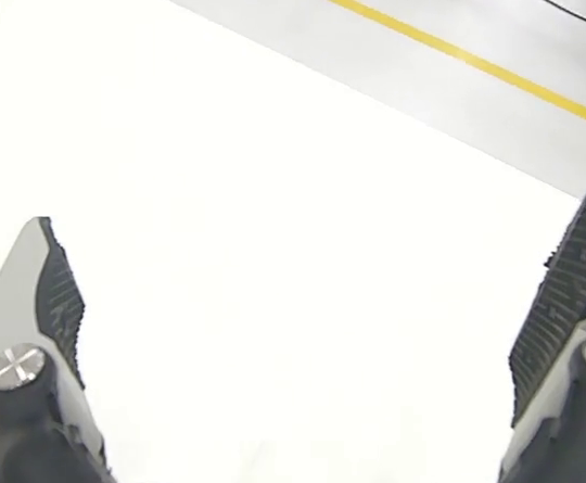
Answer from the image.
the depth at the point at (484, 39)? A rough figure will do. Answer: 2.15 m
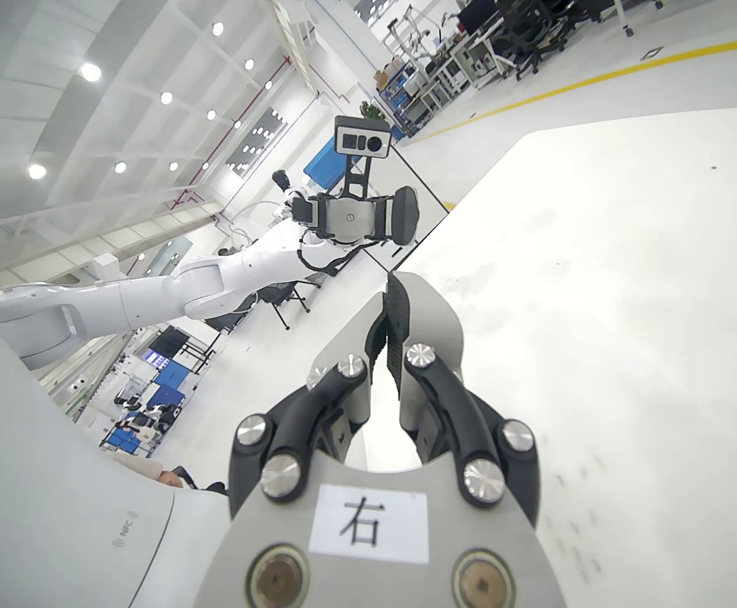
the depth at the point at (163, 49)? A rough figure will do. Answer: 3.34 m
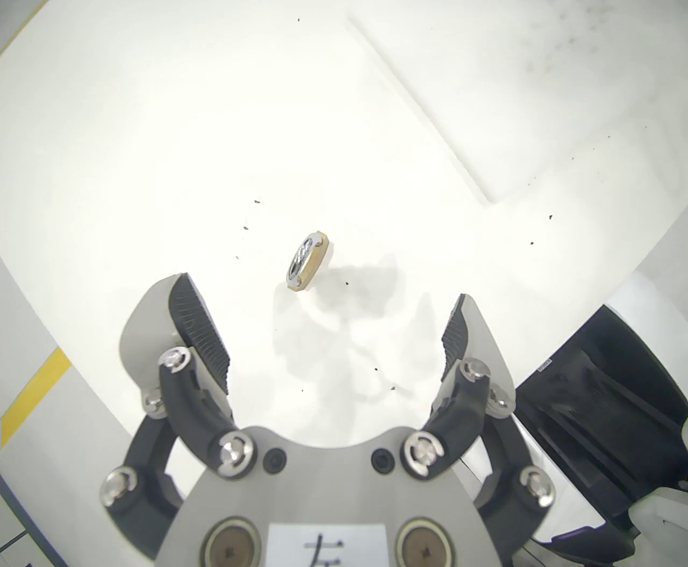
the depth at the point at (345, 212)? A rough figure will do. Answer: 0.21 m
